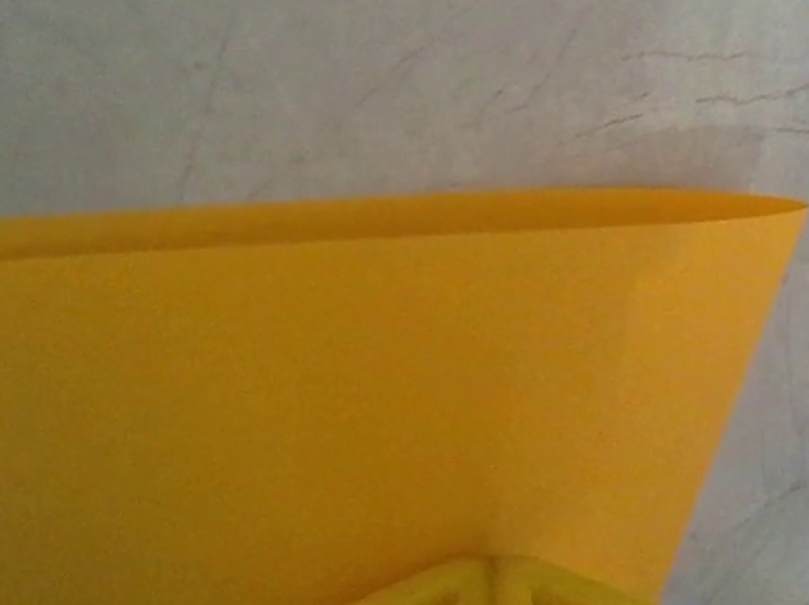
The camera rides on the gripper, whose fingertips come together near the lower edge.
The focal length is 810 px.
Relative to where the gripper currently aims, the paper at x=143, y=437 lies 2.8 cm left and 3.4 cm up.
